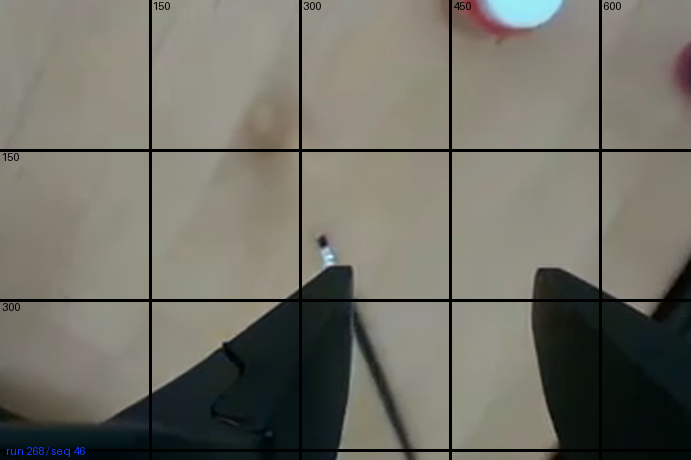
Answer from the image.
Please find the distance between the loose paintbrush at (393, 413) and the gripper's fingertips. 27 cm
